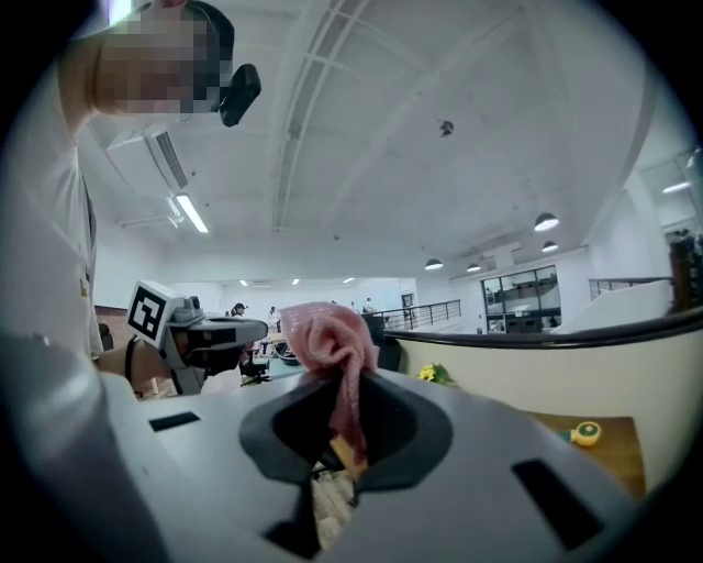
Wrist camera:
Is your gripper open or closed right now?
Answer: Your gripper is closed on the item it is holding.
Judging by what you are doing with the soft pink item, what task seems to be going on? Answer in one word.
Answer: Grasping
What's the depth of point <452, 376> in this frame? Report lengths in m.
Answer: 0.72
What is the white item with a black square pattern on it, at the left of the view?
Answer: A printed fiducial marker
how far away is the cloth near <331, 340> from the camera in this shot
Report lengths in m.
Answer: 0.10
Say the depth of point <345, 192>. Report lengths in m.
Answer: 3.17
How far apart are point <365, 296> and the cloth near <331, 340> in real space, point to point? Report lengths in m.
Answer: 5.67
